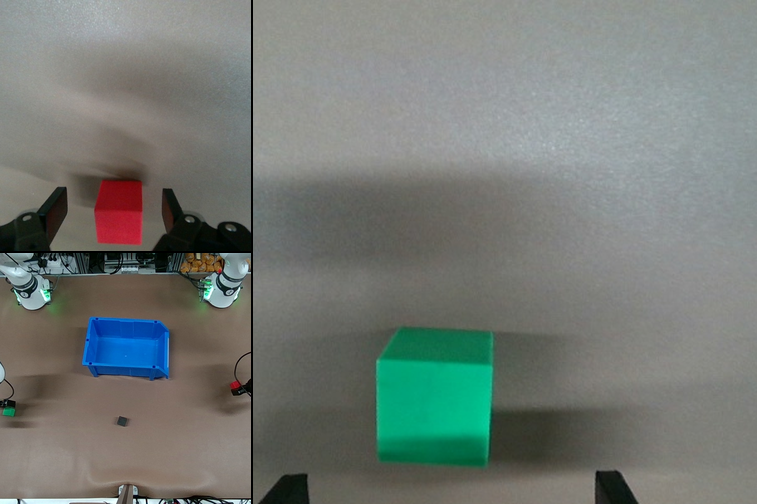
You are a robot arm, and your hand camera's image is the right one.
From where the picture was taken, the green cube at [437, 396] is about fifteen centimetres away.
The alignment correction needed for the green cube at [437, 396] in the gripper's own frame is zero centimetres to the left and three centimetres up.
